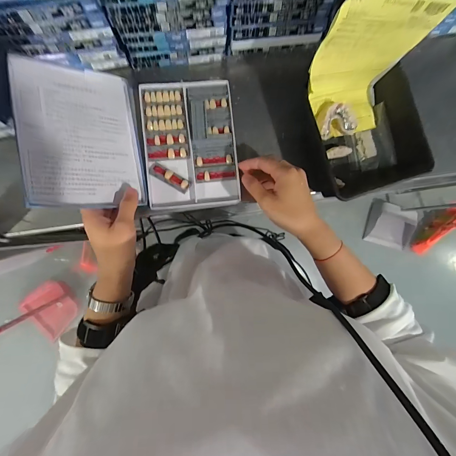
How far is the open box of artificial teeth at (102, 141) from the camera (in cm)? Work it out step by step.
Edge pixels: (14, 131), (234, 135)
Actual span ≈ 30.1 cm
Span in the image = √((234 - 14)² + (135 - 131)²) = 220 px
Focal length ≈ 270 px
Depth = focal length · actual span / span in the image = 270 · 30.1 / 220 = 36.9 cm
